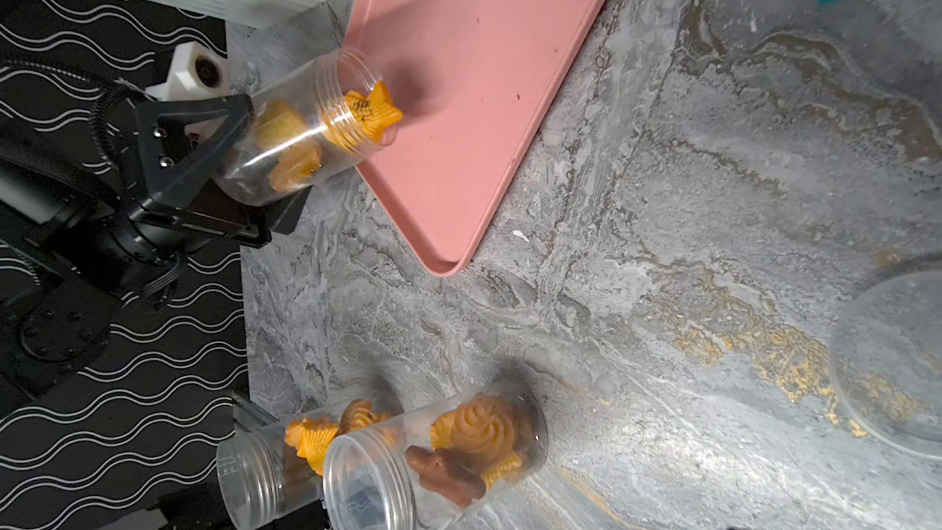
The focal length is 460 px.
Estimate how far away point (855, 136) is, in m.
0.18
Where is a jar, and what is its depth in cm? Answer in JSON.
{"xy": [416, 470], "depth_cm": 23.1}
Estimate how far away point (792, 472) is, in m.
0.20
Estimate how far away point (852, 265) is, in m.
0.18
